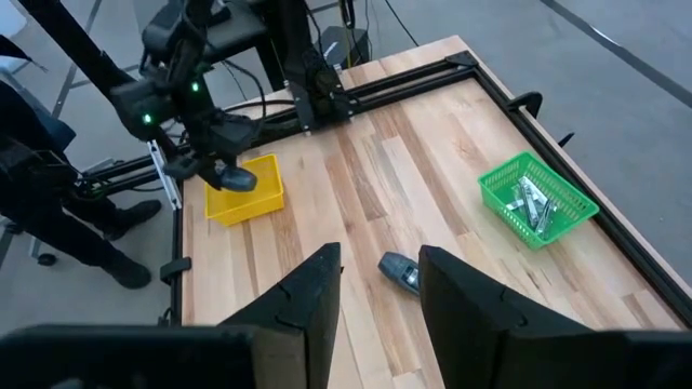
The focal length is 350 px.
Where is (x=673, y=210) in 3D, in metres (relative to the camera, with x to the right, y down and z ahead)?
(1.438, 0.055, 1.535)

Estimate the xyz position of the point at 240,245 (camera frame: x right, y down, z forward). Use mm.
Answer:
(-206, 93, 676)

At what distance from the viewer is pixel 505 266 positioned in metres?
0.56

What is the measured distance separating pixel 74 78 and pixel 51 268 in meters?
2.15

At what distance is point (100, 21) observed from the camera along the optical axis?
11.999 feet

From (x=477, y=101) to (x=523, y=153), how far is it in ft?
0.73

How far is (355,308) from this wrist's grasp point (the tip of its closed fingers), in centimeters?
48.7

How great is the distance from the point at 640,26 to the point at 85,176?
3.10m

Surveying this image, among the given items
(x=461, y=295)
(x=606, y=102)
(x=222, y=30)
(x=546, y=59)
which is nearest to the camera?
(x=461, y=295)

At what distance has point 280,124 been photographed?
83.2 centimetres

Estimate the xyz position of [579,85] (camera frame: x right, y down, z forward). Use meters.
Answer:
(1.374, -0.663, 2.061)

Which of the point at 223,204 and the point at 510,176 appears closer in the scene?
the point at 510,176

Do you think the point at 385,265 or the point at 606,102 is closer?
the point at 385,265

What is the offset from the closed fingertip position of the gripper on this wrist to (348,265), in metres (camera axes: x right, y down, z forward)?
(-0.008, 0.100, 0.504)

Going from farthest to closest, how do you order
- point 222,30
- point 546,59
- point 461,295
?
point 546,59 > point 222,30 > point 461,295

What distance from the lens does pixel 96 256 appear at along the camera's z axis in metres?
1.46

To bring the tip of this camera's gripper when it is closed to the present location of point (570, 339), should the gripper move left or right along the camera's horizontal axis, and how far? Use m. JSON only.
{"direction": "right", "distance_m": 0.017}

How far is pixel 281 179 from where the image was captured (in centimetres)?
75.6

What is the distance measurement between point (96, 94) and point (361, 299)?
334.0 cm

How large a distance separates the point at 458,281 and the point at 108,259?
180.9cm

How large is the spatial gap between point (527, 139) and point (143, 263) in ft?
6.08

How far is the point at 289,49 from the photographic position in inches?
27.04

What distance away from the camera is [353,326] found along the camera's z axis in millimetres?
552

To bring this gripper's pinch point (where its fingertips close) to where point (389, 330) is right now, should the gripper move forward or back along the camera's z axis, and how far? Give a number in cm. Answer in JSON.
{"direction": "forward", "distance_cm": 43.0}

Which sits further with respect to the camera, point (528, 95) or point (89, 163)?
point (89, 163)

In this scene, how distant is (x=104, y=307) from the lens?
1.67 m

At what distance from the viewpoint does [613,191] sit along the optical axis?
5.354ft
